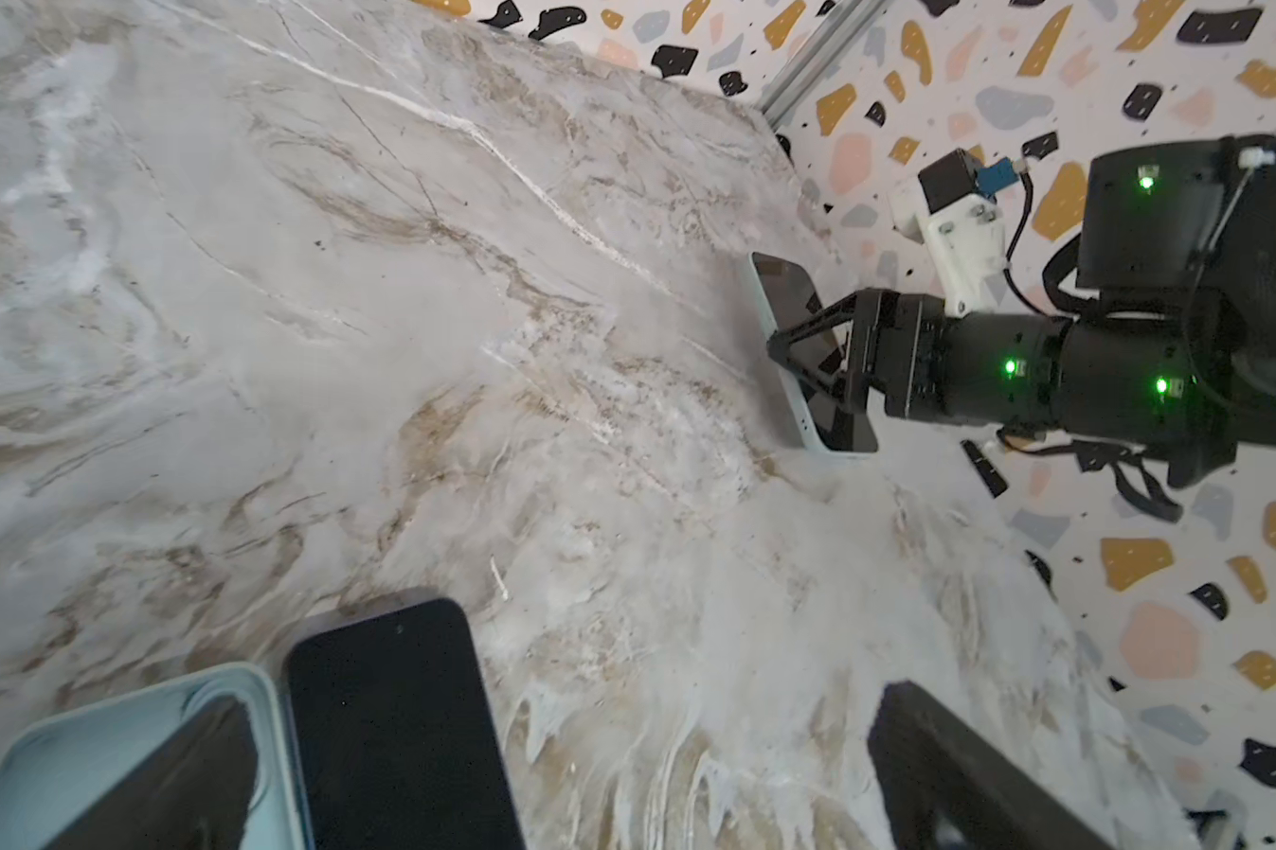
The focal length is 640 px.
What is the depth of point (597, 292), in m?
0.42
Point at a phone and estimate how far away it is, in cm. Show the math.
Location: (405, 786)
Edges: (305, 799), (499, 749)
Size in pixels = √((499 - 305)² + (799 - 749)²) = 200 px
Physical size ≈ 6.9 cm
Distance = focal length · physical size / size in pixels = 640 · 6.9 / 200 = 22.1 cm
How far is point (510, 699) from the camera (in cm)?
26.6
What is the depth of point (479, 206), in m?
0.40
